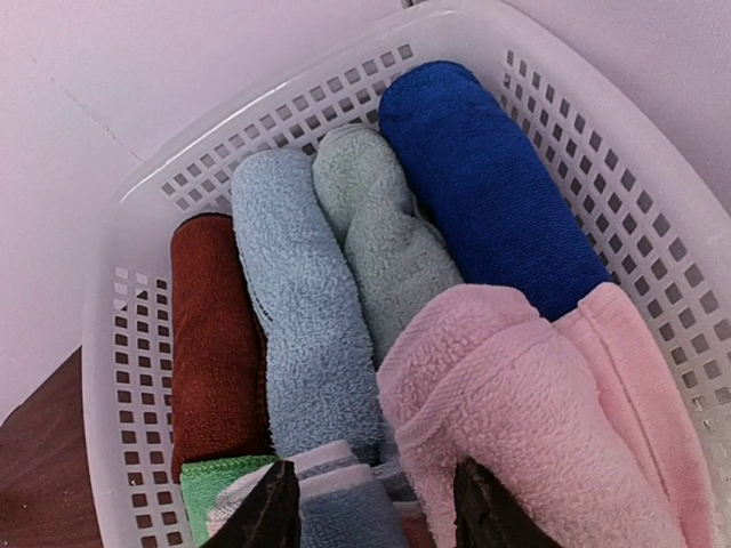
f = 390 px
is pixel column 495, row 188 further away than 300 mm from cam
no
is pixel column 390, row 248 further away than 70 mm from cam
yes
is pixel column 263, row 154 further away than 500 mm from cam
no
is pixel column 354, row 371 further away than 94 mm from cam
yes
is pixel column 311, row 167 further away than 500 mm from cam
no
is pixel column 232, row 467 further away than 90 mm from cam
yes
